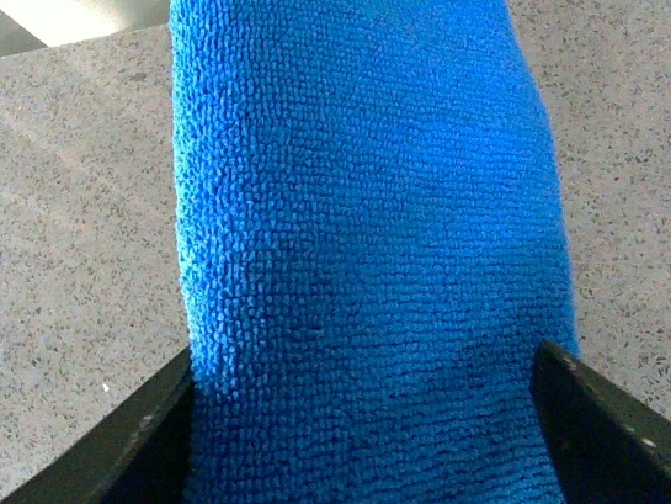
[request] What's the range from the camera to the spot at pixel x=534, y=396? In inches, please. Number only.
[reply] 4.0
[request] how far is the spot at pixel x=592, y=473 from the spot at pixel x=600, y=353 in real life
In inches, please. Number only.
[reply] 6.0
[request] Distance from camera to the spot at pixel x=632, y=117: does it exceed 20 inches? (yes/no)
[reply] no
[request] Give the depth of the spot at pixel x=600, y=353 relative to the camera. In inches, please. Number only.
[reply] 8.5
[request] For the log: distance between the spot at pixel x=342, y=26 and the spot at pixel x=389, y=440? In inches, please. Number only.
[reply] 3.5
[request] is the spot at pixel x=592, y=473 closer than 2 inches to the camera
(yes/no)
[reply] no
[request] How far is the spot at pixel x=27, y=85 from the spot at pixel x=534, y=396? In inches, please. Number only.
[reply] 16.3
[request] Is the spot at pixel x=342, y=26 located more distant from the camera compared to the spot at pixel x=27, y=85? (yes/no)
[reply] no
